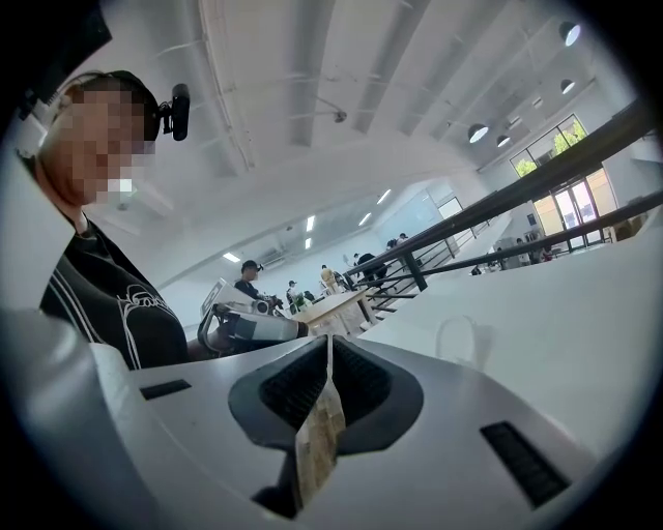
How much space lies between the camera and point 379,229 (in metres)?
5.816

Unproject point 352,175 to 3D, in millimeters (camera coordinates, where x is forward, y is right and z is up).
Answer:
(2820, 427, 1736)

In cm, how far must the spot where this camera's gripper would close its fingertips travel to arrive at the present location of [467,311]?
49.0

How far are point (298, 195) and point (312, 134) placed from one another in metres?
1.211

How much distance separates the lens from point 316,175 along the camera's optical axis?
2.674 meters

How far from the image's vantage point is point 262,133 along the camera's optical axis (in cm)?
198.9

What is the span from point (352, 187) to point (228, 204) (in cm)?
226.7

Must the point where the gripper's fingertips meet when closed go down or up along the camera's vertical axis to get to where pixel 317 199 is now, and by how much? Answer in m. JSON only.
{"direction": "up", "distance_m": 1.198}

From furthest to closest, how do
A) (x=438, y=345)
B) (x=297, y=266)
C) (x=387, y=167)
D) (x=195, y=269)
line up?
(x=297, y=266) > (x=387, y=167) > (x=195, y=269) > (x=438, y=345)

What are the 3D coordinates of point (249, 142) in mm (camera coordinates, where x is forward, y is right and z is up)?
(1854, -1231, 1835)

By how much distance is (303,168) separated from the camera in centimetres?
263.2

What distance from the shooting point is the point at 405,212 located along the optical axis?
5247mm

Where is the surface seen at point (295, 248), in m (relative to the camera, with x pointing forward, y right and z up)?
(5.168, -1.180, 0.503)

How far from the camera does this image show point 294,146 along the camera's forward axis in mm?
2628

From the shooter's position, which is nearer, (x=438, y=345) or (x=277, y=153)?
(x=438, y=345)

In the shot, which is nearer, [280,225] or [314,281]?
[280,225]

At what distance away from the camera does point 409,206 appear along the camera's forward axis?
16.932ft

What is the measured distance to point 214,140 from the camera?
1557 millimetres

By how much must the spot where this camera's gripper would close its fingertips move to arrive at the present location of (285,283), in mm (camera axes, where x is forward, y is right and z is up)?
(4955, -1502, -585)

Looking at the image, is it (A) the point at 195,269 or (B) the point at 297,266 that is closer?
(A) the point at 195,269

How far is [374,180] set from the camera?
290.7 centimetres

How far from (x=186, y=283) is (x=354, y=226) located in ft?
18.457

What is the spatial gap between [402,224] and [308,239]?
3405mm

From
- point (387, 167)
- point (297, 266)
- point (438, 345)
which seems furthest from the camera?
point (297, 266)

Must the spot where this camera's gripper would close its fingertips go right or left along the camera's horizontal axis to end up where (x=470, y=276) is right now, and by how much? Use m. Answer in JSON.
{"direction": "right", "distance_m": 0.592}

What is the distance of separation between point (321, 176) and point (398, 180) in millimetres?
1679

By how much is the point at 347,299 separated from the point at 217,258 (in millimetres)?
2328
